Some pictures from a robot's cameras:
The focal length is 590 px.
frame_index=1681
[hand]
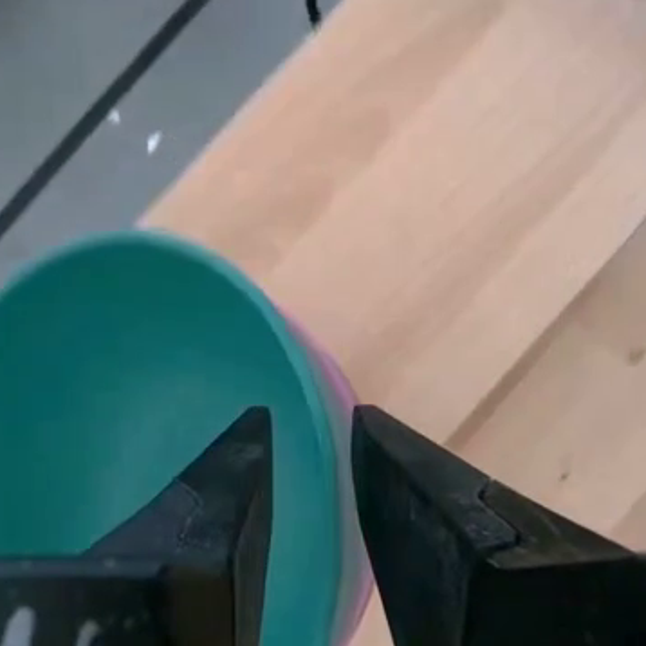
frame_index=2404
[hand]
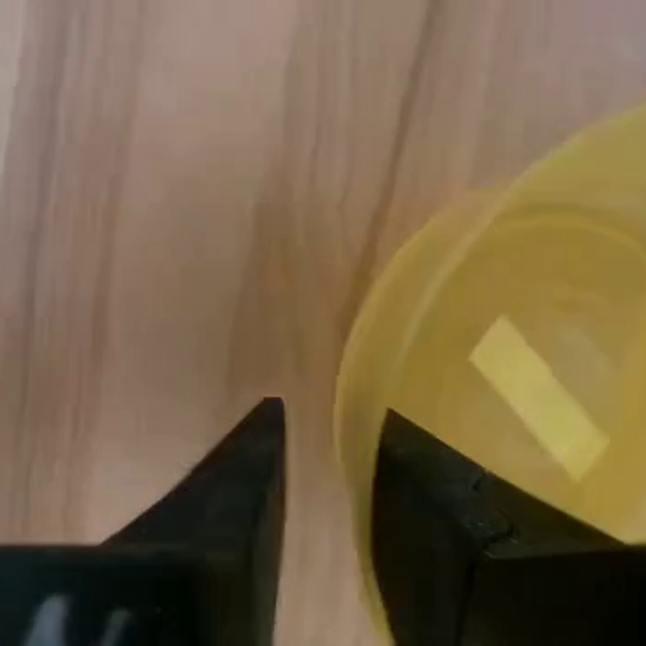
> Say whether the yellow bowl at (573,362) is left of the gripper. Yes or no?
no
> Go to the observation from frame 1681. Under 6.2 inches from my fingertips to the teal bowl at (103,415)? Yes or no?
yes
